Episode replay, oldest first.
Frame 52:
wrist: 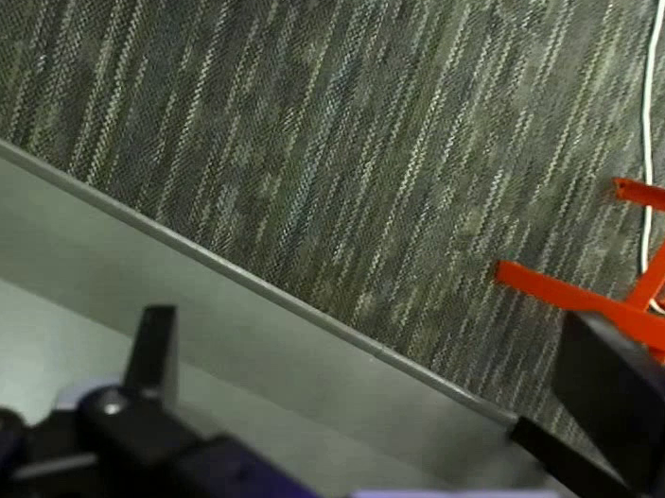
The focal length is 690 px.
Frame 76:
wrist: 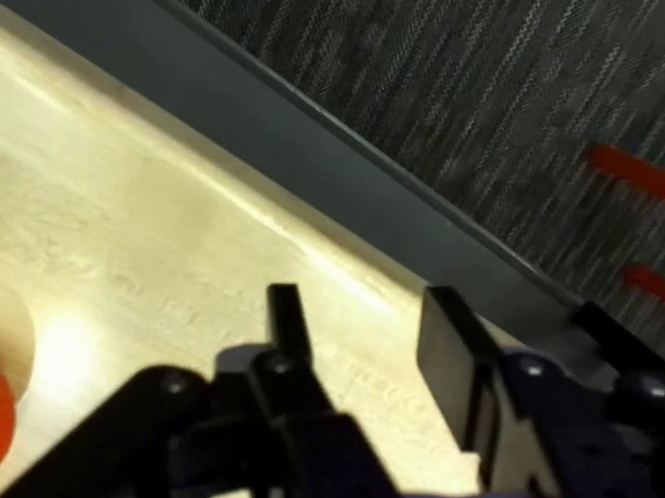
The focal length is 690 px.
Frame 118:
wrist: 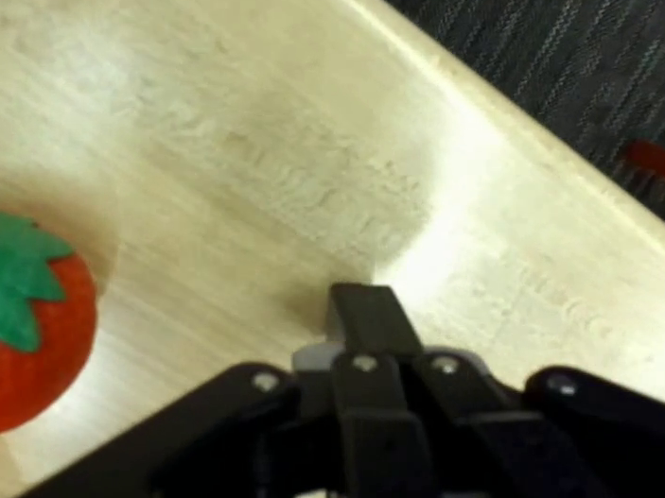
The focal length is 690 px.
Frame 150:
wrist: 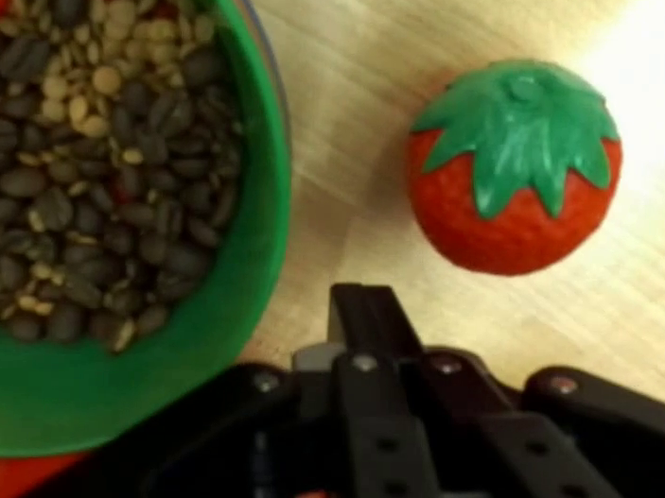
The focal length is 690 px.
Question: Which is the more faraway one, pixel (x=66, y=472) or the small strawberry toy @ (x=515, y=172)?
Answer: the small strawberry toy @ (x=515, y=172)

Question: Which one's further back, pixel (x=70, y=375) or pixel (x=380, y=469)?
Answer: pixel (x=70, y=375)

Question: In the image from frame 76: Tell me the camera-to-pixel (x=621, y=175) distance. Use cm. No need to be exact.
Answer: approximately 129 cm

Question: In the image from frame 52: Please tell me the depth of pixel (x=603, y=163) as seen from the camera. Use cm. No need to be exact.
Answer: approximately 138 cm

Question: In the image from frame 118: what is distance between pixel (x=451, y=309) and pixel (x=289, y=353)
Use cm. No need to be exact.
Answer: approximately 4 cm

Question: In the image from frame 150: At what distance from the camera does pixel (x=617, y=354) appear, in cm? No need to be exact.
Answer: approximately 21 cm

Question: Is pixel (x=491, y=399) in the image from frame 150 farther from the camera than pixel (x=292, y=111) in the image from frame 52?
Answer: no

